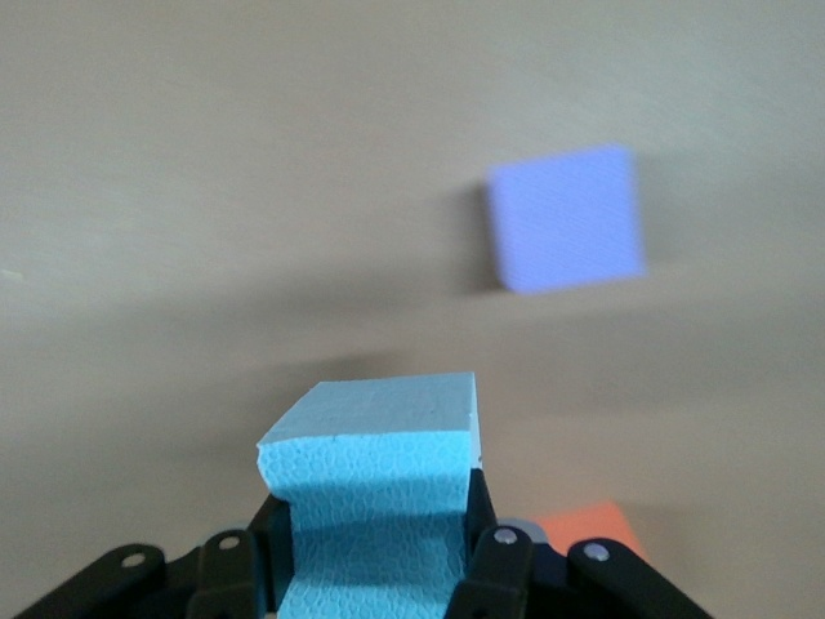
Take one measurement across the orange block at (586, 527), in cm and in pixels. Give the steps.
Real span ≈ 5.9 cm
Endpoints: (537, 524), (631, 530)
Span in pixels = √((631 − 537)² + (530 − 524)²) = 94 px
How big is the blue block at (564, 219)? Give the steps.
Real span ≈ 6.3 cm
Endpoints: (493, 230), (637, 209)
Span in pixels = √((637 − 493)² + (230 − 209)²) = 146 px
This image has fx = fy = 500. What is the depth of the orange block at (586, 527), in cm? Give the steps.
Distance from the camera = focal length × real span ÷ span in pixels = 500 × 5.9 ÷ 94 = 31.4 cm
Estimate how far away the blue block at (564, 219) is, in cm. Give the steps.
Distance from the camera = focal length × real span ÷ span in pixels = 500 × 6.3 ÷ 146 = 21.6 cm
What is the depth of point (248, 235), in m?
0.296
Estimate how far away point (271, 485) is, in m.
0.131
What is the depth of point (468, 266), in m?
0.289
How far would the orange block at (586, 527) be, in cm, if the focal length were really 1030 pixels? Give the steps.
Distance from the camera = focal length × real span ÷ span in pixels = 1030 × 5.9 ÷ 94 = 64.6 cm
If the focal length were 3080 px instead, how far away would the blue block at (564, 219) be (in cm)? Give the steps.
Distance from the camera = focal length × real span ÷ span in pixels = 3080 × 6.3 ÷ 146 = 132.9 cm
